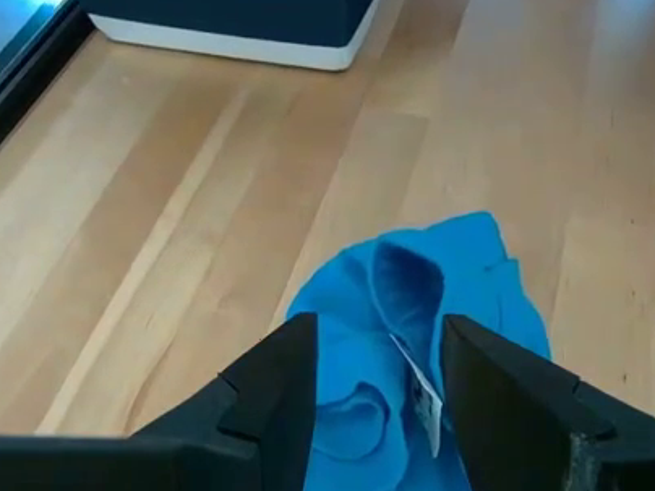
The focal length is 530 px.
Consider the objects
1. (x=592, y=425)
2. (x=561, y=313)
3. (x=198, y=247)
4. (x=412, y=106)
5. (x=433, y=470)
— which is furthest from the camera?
(x=412, y=106)

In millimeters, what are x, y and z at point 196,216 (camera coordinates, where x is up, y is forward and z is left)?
(18, 330, 82)

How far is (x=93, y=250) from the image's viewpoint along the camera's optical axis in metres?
0.322

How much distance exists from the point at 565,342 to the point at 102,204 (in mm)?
287

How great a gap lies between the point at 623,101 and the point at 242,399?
369 mm

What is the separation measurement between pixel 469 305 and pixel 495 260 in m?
0.039

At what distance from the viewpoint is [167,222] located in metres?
0.328

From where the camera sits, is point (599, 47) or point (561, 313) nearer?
point (561, 313)

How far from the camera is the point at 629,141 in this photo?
13.12 inches

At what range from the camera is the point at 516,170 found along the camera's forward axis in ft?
1.080

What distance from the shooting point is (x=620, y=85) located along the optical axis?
1.175ft

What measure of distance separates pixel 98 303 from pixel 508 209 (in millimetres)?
248

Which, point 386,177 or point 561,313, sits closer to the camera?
point 561,313

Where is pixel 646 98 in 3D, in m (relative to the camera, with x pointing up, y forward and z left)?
(0.098, 0.350, -0.211)

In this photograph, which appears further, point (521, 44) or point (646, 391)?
point (521, 44)

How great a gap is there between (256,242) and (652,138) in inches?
10.11

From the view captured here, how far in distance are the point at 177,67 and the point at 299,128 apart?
0.120m

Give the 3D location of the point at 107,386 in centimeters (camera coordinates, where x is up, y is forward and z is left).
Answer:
(-7.5, 27.6, 11.7)

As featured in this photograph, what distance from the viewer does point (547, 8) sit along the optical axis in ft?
1.328

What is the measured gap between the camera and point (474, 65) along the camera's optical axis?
1.245 ft

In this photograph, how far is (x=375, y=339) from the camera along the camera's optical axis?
9.24 inches

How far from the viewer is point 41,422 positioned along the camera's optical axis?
269 millimetres

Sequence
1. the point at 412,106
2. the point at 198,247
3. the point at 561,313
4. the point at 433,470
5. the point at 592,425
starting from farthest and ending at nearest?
1. the point at 412,106
2. the point at 198,247
3. the point at 561,313
4. the point at 433,470
5. the point at 592,425
